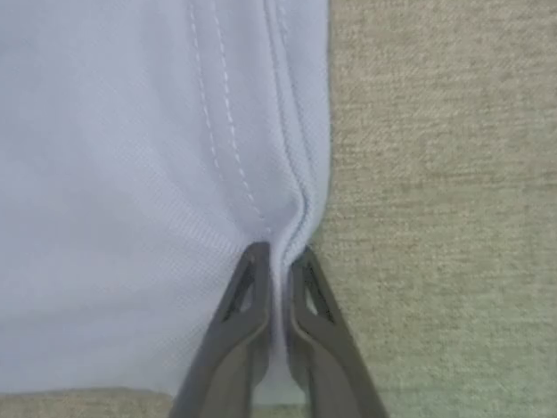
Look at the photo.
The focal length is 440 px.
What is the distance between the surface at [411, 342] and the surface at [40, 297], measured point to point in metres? 0.089m
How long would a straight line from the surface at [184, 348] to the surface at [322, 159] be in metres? 0.054m
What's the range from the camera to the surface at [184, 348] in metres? 0.102m
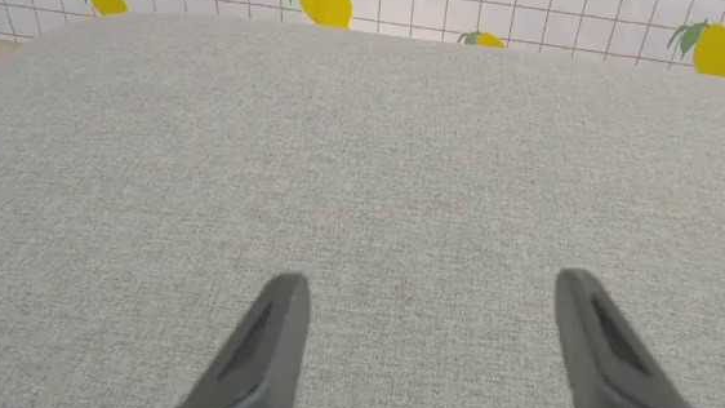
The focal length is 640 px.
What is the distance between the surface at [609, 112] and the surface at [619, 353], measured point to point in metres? 0.300m
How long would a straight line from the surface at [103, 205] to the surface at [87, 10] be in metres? 0.855m
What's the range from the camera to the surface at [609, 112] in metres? 0.357m
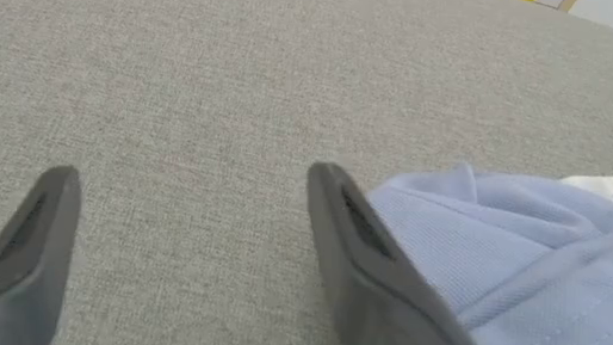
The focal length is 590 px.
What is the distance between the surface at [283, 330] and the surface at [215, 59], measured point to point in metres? 0.137m
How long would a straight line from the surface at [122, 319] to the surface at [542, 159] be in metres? 0.208m
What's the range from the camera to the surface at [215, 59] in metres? 0.273m
